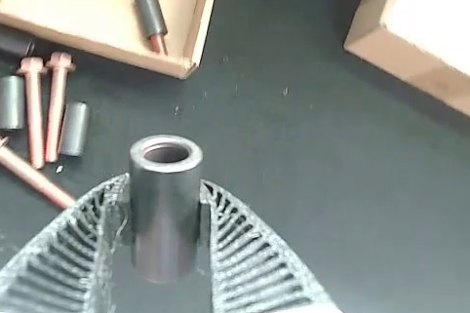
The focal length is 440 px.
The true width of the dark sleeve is 19mm.
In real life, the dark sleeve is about 42mm long.
